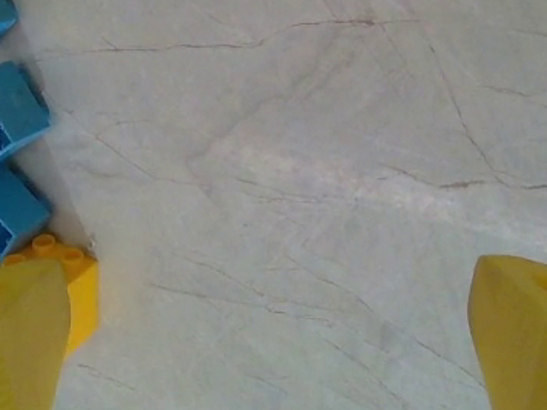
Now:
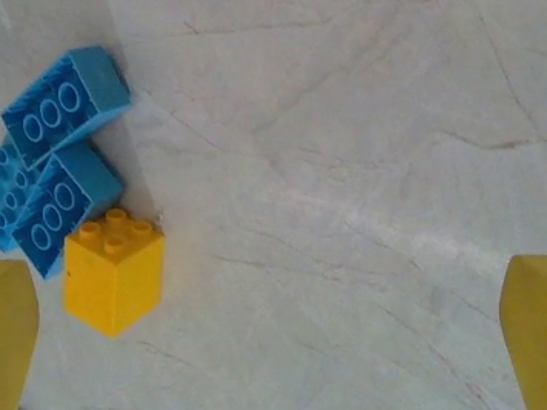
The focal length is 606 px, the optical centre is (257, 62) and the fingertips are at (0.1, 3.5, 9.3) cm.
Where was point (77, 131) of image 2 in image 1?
out of view
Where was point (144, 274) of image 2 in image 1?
[81, 300]
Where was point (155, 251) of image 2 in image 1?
[91, 277]
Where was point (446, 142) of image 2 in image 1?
[394, 178]
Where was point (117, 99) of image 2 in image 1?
[33, 124]
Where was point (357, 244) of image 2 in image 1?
[301, 279]
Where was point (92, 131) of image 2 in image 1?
[10, 155]
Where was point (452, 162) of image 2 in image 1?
[401, 199]
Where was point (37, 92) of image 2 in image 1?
out of view
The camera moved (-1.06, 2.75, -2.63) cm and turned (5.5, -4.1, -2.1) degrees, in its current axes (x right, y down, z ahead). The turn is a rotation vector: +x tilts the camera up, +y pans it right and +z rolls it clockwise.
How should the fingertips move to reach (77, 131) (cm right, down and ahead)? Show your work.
In image 1: out of view, so can't triangulate
Depth ≈ 26.2 cm
Right of the camera = (x - centre x) · depth / focal length = (77 - 257) · 26.2 / 606 = -7.8 cm
Down from the camera = (y - centre y) · depth / focal length = (131 - 62) · 26.2 / 606 = 3.0 cm
From the fingertips = (right, down, depth) - fingertips = (-7.8, 3.0, 26.2) - (0.1, 3.5, 9.3) = (-7.9, -0.5, 16.9) cm
Between the fingers? no
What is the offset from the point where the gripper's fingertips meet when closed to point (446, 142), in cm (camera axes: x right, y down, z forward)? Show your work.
In image 1: (394, 178)
Lens distortion: small
With the camera's turn undone = (394, 178) rotated by (-5.5, 4.1, 2.1) degrees = (439, 249)
Parallax in y = 249 - 142 = 107 px
Pixels from centre = 249 - 62 = 187 px
Depth = (focal length · move down - pixels from centre · move ahead) / parallax = (606 · 2.75 - 187 · (-2.63)) / 107 = (1666.5 - (-491.81)) / 107 = 2158.31 / 107 = 20.2 cm
Right of the camera = (x - centre x) · depth / focal length = (446 - 257) · 20.2 / 606 = 6.3 cm
Down from the camera = (y - centre y) · depth / focal length = (142 - 62) · 20.2 / 606 = 2.7 cm
From the fingertips = (right, down, depth) - fingertips = (6.3, 2.7, 20.2) - (0.1, 3.5, 9.3) = (6.2, -0.8, 10.9) cm
Between the fingers? no
